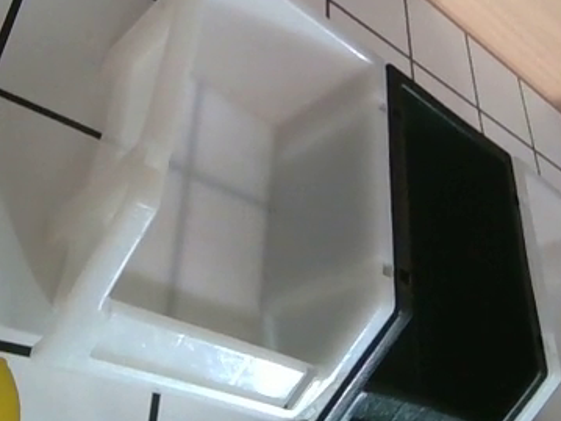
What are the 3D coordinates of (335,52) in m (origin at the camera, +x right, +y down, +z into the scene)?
(0.028, -0.080, 0.307)

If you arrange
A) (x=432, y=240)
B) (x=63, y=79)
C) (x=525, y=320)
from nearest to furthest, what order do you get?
1. (x=63, y=79)
2. (x=525, y=320)
3. (x=432, y=240)

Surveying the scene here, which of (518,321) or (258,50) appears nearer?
(258,50)

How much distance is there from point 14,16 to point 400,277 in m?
0.21

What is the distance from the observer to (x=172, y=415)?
0.26 metres

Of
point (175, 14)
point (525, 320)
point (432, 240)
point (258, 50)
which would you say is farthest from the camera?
point (432, 240)

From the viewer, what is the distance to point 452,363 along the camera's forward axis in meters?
0.36

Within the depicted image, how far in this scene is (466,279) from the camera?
0.38 m

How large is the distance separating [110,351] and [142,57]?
4.99 inches

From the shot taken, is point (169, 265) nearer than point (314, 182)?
Yes

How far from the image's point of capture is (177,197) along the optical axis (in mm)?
300

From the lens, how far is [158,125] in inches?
8.21

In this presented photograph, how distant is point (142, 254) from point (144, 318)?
0.209ft

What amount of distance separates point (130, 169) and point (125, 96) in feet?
0.27

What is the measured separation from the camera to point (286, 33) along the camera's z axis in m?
0.30

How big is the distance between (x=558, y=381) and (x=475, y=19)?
1.337 ft

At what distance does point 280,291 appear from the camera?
0.31 meters

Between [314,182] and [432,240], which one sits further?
[432,240]

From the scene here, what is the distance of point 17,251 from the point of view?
24.2cm

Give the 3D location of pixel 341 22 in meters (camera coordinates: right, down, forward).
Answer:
(0.047, -0.143, 0.461)

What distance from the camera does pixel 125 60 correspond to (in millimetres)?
292

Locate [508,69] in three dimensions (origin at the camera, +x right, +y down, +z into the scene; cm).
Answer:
(25.3, -15.6, 66.5)

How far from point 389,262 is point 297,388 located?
65 millimetres
